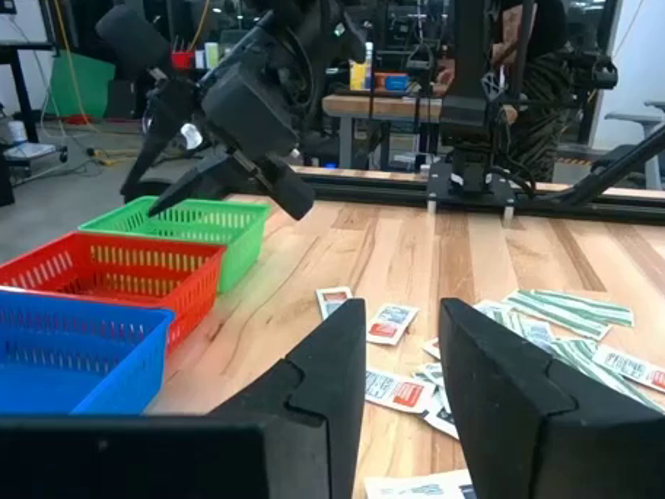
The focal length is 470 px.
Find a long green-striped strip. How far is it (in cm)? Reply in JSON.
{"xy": [538, 310], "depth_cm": 43.0}
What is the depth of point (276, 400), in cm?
6.1
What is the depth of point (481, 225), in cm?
63.1
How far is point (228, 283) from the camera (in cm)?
44.5
